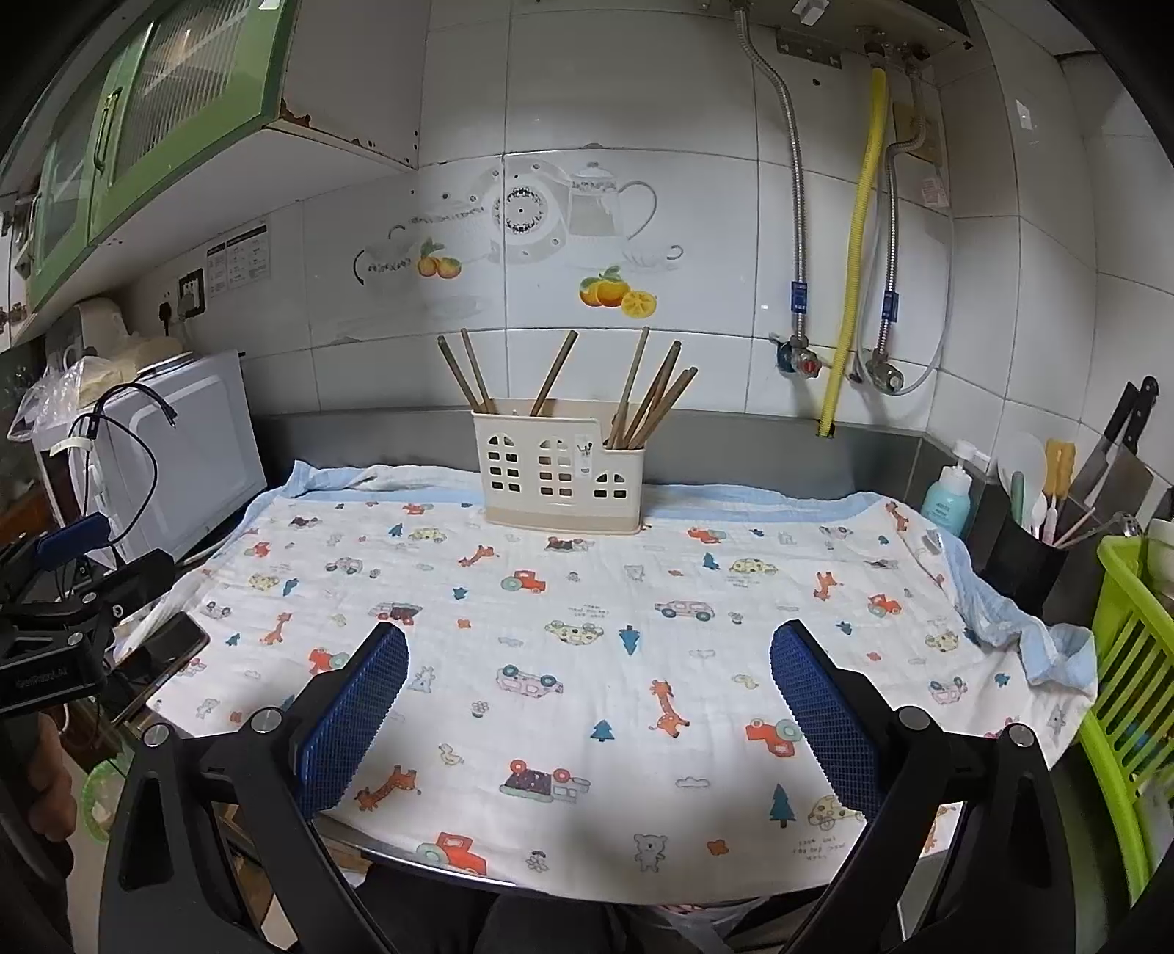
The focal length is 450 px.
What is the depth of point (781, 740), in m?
0.276
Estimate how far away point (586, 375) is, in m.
0.597
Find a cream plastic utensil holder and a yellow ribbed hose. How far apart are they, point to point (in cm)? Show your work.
Cream plastic utensil holder: pixel (548, 468), depth ≈ 50.4 cm
Yellow ribbed hose: pixel (850, 332), depth ≈ 50.3 cm
Offset in the image plane ≈ 44.0 cm
Depth offset = 50.4 - 50.3 = 0.1 cm
Distance = √(offset in the image plane² + depth offset²) = √(44.0² + 0.1²) = 44.0 cm
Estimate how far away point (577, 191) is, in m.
0.481
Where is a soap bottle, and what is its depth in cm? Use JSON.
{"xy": [947, 501], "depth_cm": 43.8}
